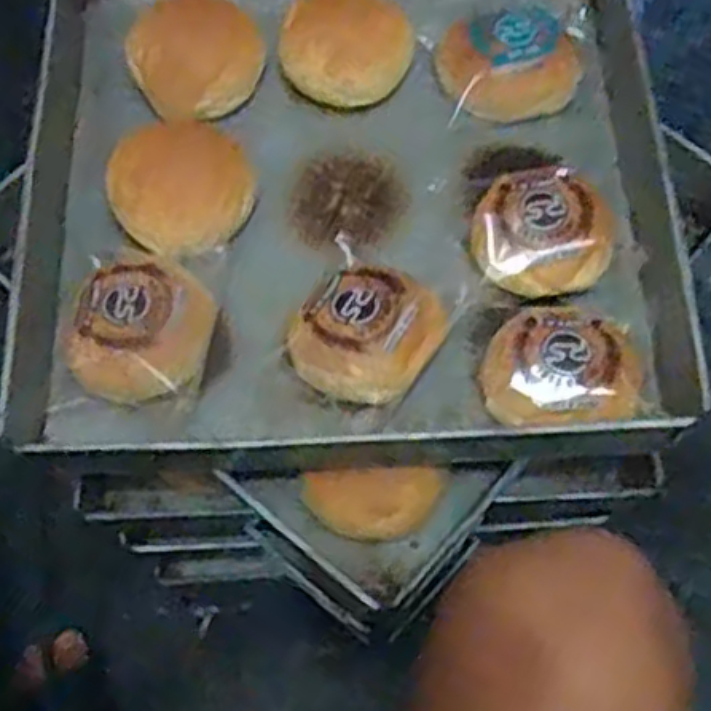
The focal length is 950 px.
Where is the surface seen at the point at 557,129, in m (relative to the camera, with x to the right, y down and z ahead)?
(0.147, -0.165, 0.699)

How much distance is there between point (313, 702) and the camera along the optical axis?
0.926m

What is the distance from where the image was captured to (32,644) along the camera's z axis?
2.864 ft

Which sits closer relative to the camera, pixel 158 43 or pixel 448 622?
pixel 448 622

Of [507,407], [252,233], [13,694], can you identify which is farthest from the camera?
[13,694]

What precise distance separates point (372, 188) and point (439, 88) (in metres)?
0.096

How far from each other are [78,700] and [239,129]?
54.3 cm

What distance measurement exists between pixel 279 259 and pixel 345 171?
8.5 centimetres

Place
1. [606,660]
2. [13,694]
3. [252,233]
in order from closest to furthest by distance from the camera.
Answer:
[606,660], [252,233], [13,694]

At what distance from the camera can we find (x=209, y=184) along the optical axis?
25.20 inches

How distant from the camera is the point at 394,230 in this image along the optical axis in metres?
0.666

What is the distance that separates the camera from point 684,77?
121.1cm

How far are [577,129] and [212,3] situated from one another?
0.277 metres

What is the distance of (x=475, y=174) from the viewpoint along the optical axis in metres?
0.684

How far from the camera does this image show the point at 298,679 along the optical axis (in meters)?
0.928

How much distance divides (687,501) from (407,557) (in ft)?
1.558

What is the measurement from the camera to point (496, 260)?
627 millimetres

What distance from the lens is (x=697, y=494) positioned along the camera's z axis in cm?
99.7

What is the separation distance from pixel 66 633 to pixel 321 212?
0.479 metres

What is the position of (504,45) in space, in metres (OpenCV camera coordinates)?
(0.108, -0.224, 0.693)

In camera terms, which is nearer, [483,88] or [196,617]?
[483,88]

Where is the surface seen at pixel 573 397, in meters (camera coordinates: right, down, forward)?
(0.131, 0.025, 0.571)

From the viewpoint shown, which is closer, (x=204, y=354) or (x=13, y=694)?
(x=204, y=354)
